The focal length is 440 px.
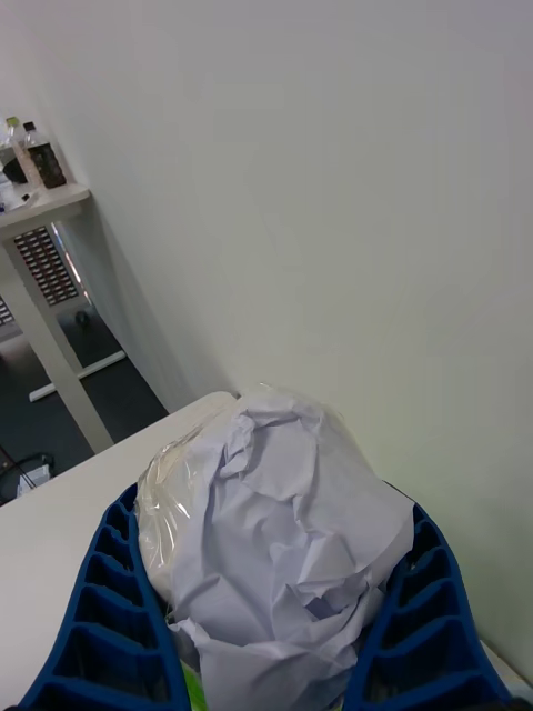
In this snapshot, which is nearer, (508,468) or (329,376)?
(508,468)

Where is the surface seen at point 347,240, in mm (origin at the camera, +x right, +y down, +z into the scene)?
(66, -92, 337)

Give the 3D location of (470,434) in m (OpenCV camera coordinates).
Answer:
(0.151, 0.055, 0.314)

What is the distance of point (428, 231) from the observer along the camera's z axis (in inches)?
10.50

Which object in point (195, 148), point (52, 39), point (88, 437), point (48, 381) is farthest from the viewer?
point (48, 381)

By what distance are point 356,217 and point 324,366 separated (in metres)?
0.182

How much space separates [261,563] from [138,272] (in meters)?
1.085

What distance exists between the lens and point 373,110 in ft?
0.854

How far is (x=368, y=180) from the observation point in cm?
29.0

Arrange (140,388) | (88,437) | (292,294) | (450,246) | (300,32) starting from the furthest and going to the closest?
(140,388) > (88,437) > (292,294) > (300,32) > (450,246)

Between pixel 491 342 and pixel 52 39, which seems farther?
pixel 52 39

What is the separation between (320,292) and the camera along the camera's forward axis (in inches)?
15.95

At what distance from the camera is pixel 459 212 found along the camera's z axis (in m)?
0.242

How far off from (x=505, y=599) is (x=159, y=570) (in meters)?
0.387

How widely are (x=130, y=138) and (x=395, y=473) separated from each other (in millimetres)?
623

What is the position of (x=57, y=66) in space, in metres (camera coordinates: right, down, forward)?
(-0.407, -0.582, 0.856)

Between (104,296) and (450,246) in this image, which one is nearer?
(450,246)

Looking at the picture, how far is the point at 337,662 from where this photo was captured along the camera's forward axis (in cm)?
8.3

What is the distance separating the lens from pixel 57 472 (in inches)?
80.84

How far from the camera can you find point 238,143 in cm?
41.2

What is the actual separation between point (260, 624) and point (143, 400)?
2275 millimetres

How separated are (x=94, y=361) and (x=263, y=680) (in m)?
2.829

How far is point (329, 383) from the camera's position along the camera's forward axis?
1.545 feet
